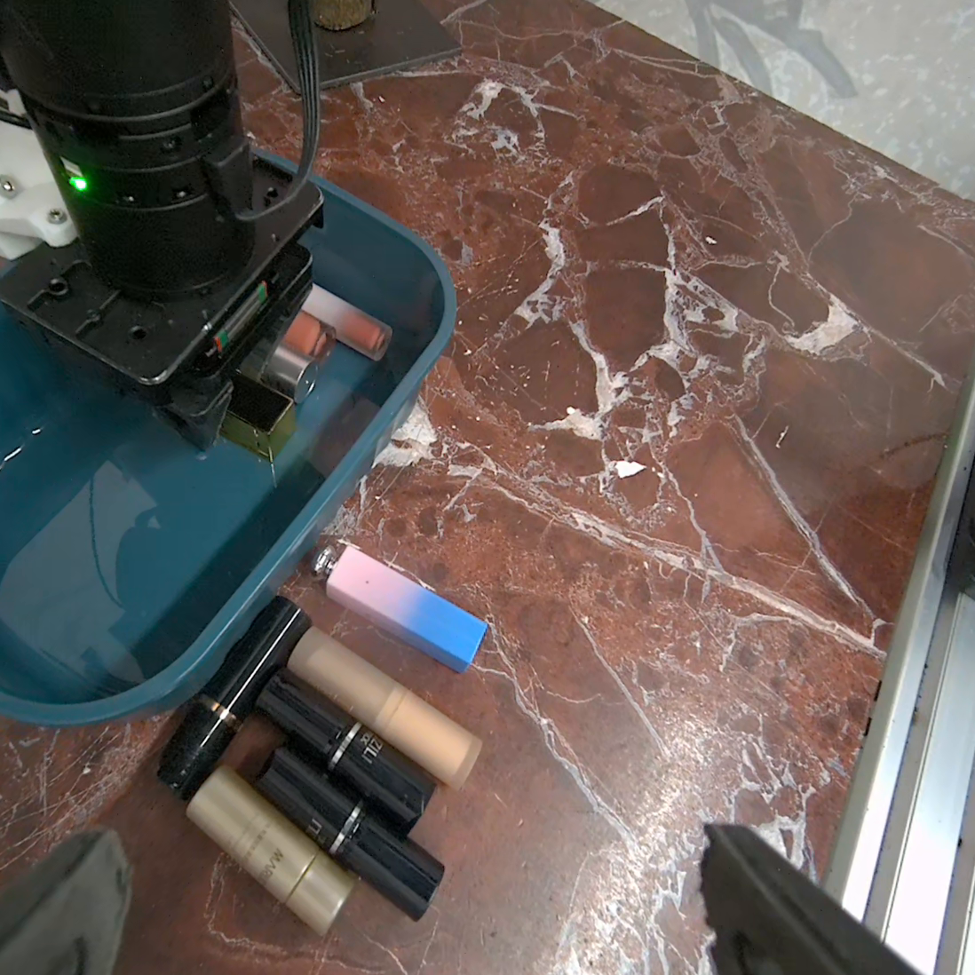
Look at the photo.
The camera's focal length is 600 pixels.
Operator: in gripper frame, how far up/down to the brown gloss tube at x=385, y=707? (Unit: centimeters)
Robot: 8.3 cm down
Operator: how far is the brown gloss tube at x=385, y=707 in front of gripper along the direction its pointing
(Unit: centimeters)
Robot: 11.9 cm
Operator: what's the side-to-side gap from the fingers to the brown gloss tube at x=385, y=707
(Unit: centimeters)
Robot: 0.9 cm to the left
